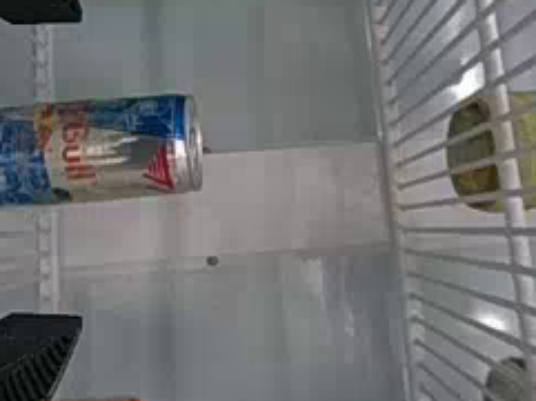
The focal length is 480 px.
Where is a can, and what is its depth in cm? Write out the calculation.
Position in the image: (87, 150)
Edge pixels: (56, 102), (63, 202)
Size in the image = sqrt((63 - 56)^2 + (202 - 102)^2) = 100 px
Actual size ≈ 5.0 cm
Distance from the camera = focal length * actual size / size in the image = 480 * 5.0 / 100 = 24.0 cm
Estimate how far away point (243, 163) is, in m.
0.396
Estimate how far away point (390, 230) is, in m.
0.388
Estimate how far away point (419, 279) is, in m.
0.354
